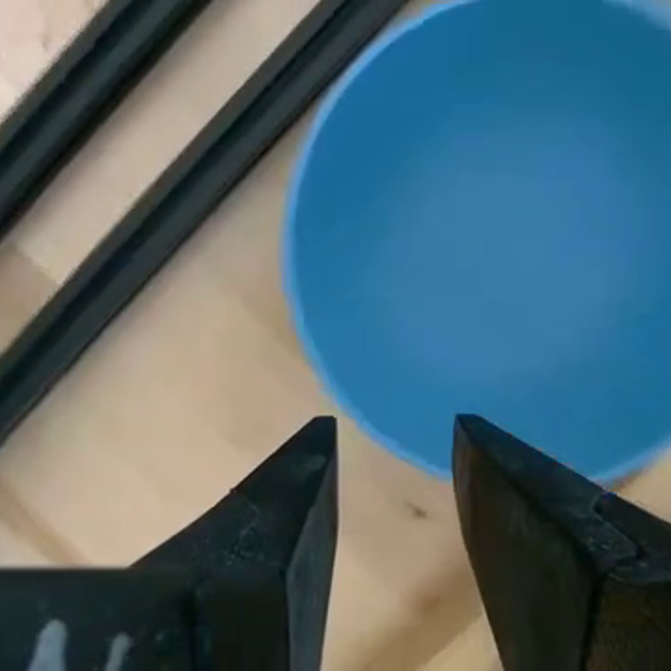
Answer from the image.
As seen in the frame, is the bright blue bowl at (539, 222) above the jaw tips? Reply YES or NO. YES
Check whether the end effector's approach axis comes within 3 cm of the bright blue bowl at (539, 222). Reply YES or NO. NO
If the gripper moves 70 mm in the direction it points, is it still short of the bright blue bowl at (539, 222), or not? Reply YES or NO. YES
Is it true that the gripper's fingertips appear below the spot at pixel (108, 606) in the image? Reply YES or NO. NO
